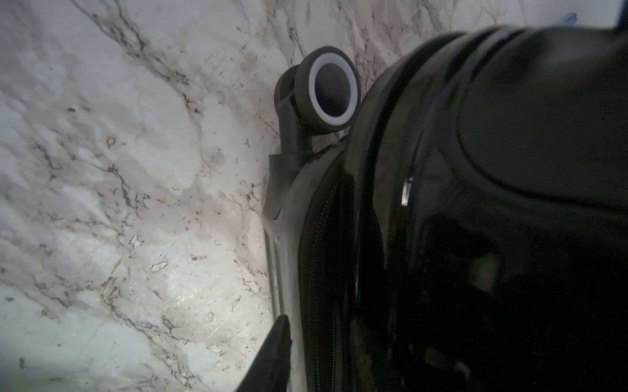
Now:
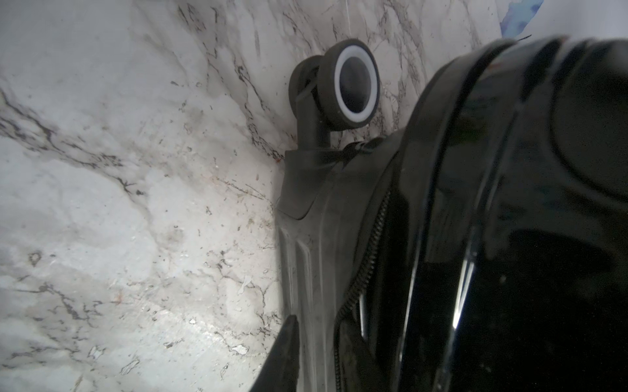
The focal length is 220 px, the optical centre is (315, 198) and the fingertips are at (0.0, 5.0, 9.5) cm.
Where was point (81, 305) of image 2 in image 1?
[134, 194]
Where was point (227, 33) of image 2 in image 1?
[285, 0]
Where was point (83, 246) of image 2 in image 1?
[146, 143]
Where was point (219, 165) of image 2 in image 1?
[263, 106]
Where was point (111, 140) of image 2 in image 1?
[184, 62]
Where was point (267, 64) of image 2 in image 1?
[313, 31]
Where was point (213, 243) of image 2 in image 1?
[246, 174]
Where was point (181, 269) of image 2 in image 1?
[217, 189]
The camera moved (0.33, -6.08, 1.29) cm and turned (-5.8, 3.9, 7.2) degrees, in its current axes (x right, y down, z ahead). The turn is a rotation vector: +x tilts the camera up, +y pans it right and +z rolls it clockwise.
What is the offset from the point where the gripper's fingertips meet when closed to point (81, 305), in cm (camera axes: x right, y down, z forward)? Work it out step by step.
Match in image 1: (134, 194)
Lens distortion: small
With the camera's turn undone = (134, 194) rotated by (5.8, -3.9, -7.2) degrees = (107, 196)
Disparity in y = 196 - 305 = -109 px
Pixels from centre = 196 - 198 = -2 px
Depth = (focal length · move down - pixels from centre · move ahead) / disparity = (220 · (-6.08) - (-2) · 1.29) / (-109) = (-1337.6 - (-2.58)) / (-109) = -1335.02 / (-109) = 12.2 cm
Right of the camera ≈ -13.1 cm
Down from the camera ≈ 5.6 cm
Offset = (right, down, depth) - fingertips = (-13.1, 5.6, 12.2) - (0.0, 5.0, 9.5) = (-13.1, 0.6, 2.7) cm
Between the fingers? no
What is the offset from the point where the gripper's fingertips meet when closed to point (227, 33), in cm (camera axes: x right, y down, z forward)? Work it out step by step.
Match in image 1: (285, 0)
Lens distortion: small
With the camera's turn undone = (285, 0) rotated by (5.8, -3.9, -7.2) degrees = (236, -41)
Disparity in y = -41 - 33 = -74 px
Pixels from centre = -41 - 198 = -239 px
Depth = (focal length · move down - pixels from centre · move ahead) / disparity = (220 · (-6.08) - (-239) · 1.29) / (-74) = (-1337.6 - (-308.31)) / (-74) = -1029.29 / (-74) = 13.9 cm
Right of the camera ≈ -5.6 cm
Down from the camera ≈ -9.8 cm
Offset = (right, down, depth) - fingertips = (-5.6, -9.8, 13.9) - (0.0, 5.0, 9.5) = (-5.6, -14.8, 4.4) cm
Between the fingers? no
